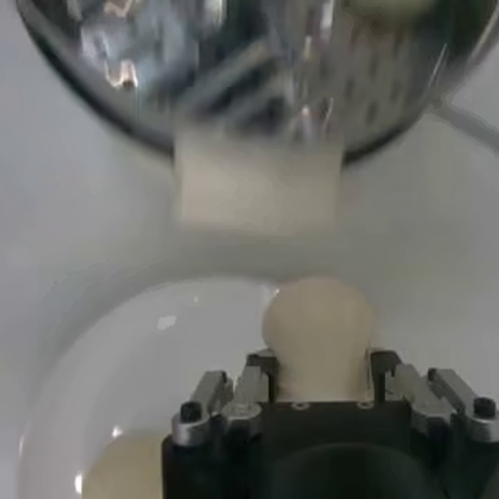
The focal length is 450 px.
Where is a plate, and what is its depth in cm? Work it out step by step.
Position in the image: (185, 331)
Opposite edges: (19, 471), (248, 279)
Span in pixels = sqrt((248 - 19)^2 + (471 - 279)^2) = 299 px
True span: about 23.3 cm
Distance from the camera = focal length * true span / span in pixels = 450 * 23.3 / 299 = 35.1 cm
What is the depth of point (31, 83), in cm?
37.7
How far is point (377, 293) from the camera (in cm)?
41.8
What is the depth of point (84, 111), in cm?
38.2
